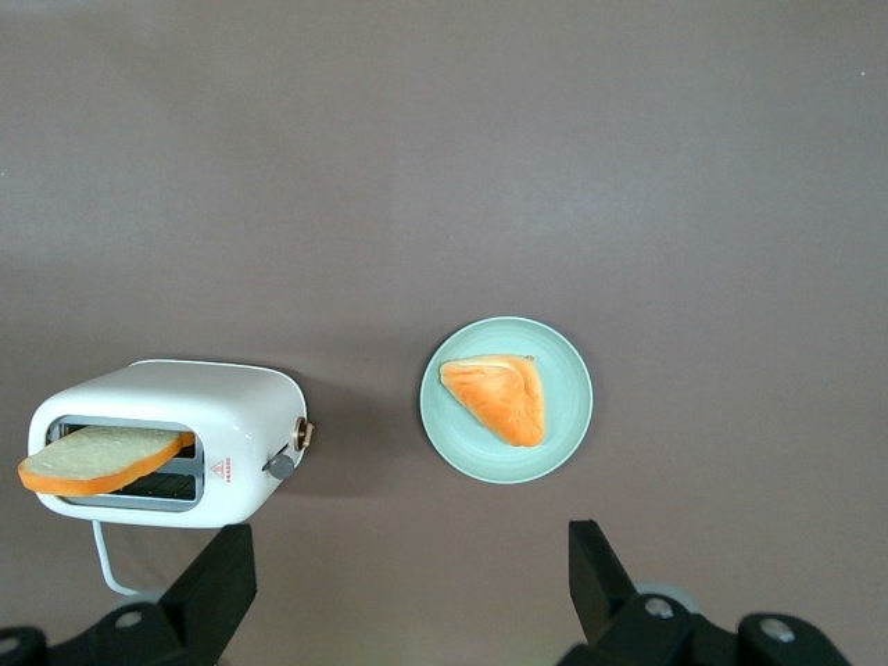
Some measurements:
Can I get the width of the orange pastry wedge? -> around 3.9 inches
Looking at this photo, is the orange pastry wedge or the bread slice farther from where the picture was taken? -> the orange pastry wedge
